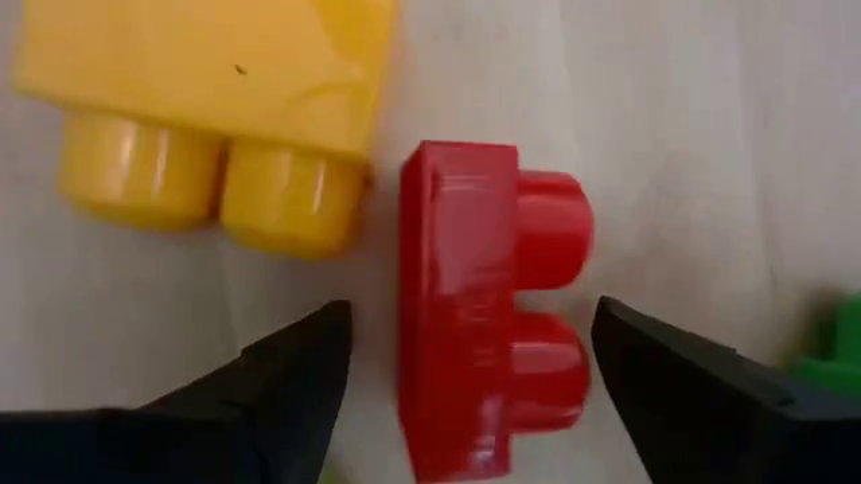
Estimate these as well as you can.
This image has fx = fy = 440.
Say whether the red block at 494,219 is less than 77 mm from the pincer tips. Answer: Yes
